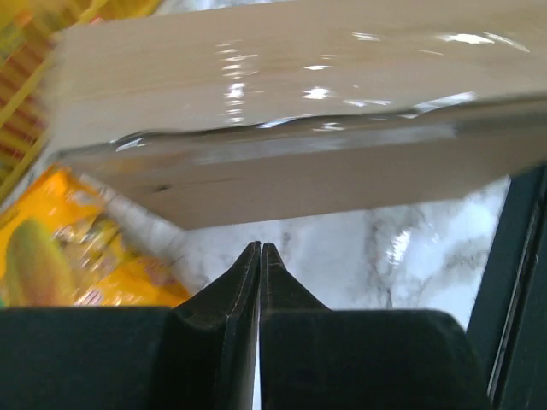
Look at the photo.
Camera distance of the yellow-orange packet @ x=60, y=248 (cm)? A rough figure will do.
24
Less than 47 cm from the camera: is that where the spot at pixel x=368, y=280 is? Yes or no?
Yes
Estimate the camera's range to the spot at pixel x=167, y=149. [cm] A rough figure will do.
13
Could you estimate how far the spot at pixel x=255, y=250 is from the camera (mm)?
134
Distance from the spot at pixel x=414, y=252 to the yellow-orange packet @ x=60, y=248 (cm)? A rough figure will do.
28
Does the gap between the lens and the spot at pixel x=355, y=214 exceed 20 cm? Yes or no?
Yes
